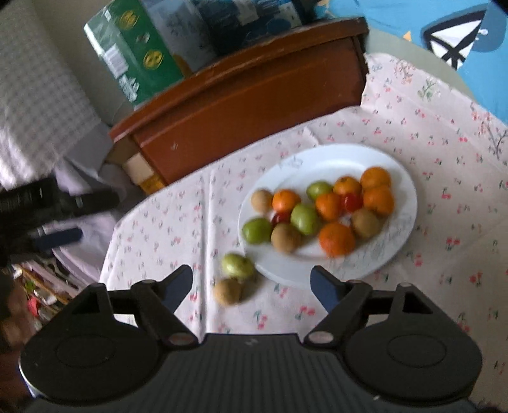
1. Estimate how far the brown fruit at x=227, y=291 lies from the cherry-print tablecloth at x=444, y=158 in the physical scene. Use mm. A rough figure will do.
The Euclidean distance from the cherry-print tablecloth to the brown fruit at x=227, y=291 measures 301 mm.
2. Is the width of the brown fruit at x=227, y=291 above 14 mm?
Yes
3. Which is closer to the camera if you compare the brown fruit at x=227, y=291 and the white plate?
Depth-wise, of the brown fruit at x=227, y=291 and the white plate, the nearer is the brown fruit.
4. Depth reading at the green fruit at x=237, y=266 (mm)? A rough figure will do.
From the viewpoint of this photo, the green fruit at x=237, y=266 is 229 mm away.
